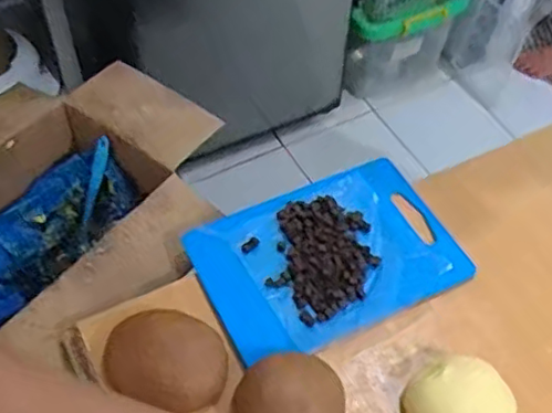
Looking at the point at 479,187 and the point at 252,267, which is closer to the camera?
the point at 252,267

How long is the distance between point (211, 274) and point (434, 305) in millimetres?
252

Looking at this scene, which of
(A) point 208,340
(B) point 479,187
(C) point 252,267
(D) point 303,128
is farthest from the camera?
(D) point 303,128

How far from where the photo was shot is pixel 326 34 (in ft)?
5.68

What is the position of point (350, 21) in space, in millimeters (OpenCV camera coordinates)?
(185, -463, 1700)

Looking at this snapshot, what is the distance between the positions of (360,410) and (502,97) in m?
1.50

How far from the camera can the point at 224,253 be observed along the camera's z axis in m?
0.79

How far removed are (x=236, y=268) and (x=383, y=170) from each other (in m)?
0.23

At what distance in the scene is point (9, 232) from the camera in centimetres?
93.5

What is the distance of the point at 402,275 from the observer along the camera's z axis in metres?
0.77

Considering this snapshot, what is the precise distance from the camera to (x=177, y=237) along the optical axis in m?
0.82

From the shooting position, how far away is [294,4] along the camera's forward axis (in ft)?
5.56

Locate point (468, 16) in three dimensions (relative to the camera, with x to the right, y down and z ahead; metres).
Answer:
(0.518, -0.514, 1.838)

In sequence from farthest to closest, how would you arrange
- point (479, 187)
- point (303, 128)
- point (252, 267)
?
1. point (303, 128)
2. point (479, 187)
3. point (252, 267)

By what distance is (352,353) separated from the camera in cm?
72.1

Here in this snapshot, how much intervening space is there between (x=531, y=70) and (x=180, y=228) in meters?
1.46

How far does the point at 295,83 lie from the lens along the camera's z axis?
1.79 meters

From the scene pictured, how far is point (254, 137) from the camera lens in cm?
174.9

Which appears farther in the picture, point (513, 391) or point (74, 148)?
point (74, 148)

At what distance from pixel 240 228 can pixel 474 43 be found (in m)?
1.38

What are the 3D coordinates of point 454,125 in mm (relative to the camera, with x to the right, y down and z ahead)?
(507, -232, 1944)

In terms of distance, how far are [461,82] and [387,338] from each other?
1.41 m

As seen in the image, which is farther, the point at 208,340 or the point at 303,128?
the point at 303,128
